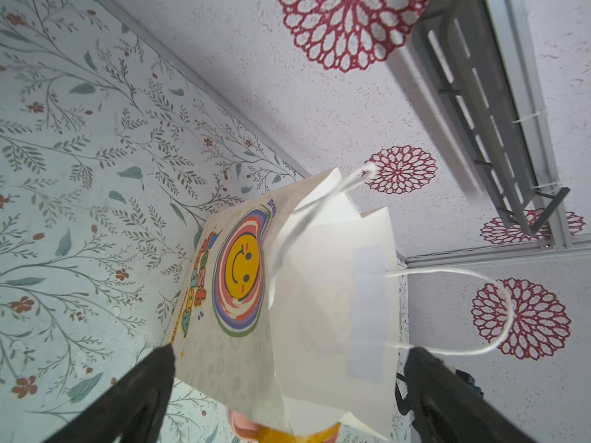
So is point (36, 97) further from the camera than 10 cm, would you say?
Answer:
yes
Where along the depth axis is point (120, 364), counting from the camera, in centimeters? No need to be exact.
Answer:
Around 30 cm.
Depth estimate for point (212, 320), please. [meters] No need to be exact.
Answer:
Somewhere near 0.25 m.
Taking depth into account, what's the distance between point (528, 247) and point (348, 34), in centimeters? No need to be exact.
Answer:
About 79 cm, straight-line.
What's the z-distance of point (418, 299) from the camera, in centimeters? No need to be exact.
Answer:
That's 93 cm.
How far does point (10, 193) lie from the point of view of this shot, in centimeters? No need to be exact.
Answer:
Estimated at 26 cm.
